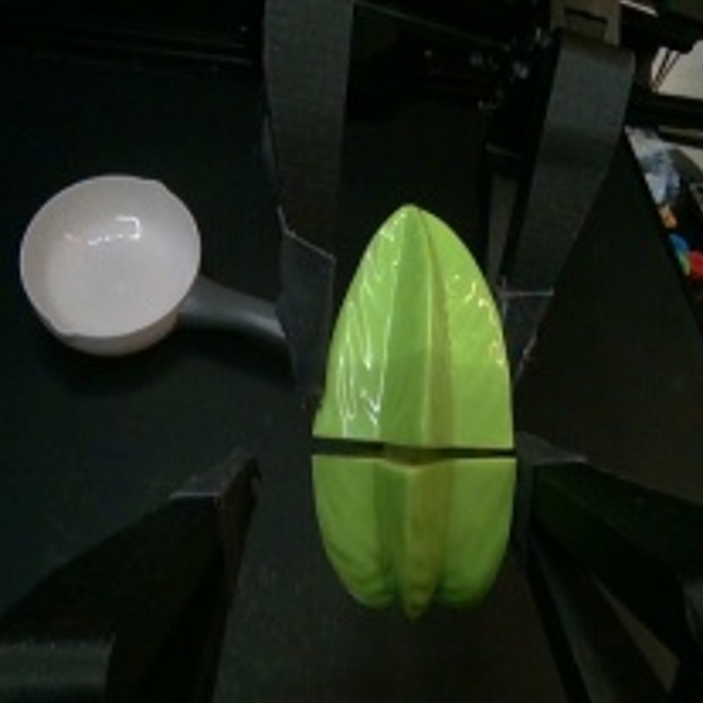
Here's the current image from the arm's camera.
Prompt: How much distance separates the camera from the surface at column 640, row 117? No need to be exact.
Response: 616 mm

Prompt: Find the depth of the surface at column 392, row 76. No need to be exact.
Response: 570 mm

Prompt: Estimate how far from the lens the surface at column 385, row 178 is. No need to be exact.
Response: 513 mm

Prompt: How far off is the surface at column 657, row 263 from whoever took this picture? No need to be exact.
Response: 493 mm

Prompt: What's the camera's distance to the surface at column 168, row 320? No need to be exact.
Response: 379 mm

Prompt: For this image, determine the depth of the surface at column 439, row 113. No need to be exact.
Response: 575 mm

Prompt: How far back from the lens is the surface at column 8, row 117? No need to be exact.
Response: 503 mm

